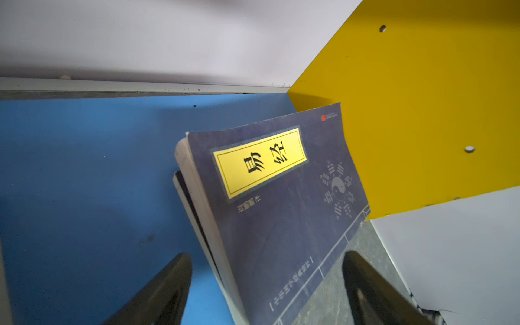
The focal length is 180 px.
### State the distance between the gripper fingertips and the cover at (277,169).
6.9 centimeters.

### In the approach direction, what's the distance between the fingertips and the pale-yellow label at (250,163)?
5.7 centimeters.

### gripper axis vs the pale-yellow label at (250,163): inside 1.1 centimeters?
Nope.

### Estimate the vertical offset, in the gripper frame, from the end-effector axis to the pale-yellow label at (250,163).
2.5 centimeters up.

